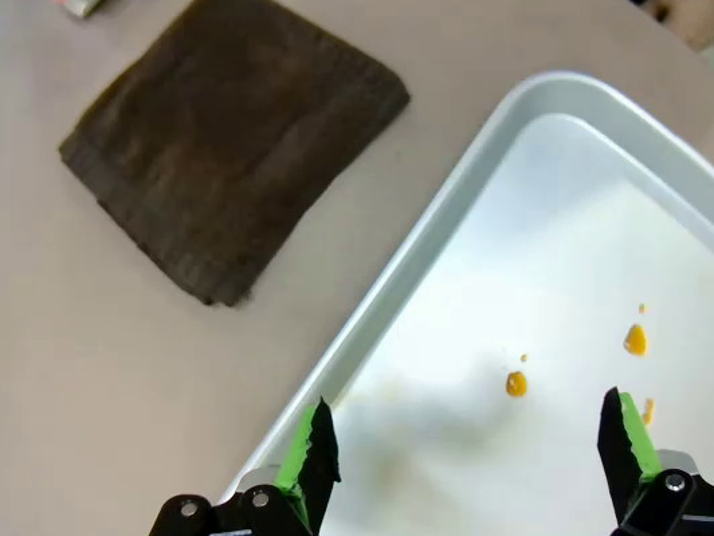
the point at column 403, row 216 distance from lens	0.253 metres
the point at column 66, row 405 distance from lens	0.245 metres
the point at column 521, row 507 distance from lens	0.225 metres
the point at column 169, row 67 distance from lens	0.267 metres
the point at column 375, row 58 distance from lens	0.269 metres
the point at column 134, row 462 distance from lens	0.238 metres
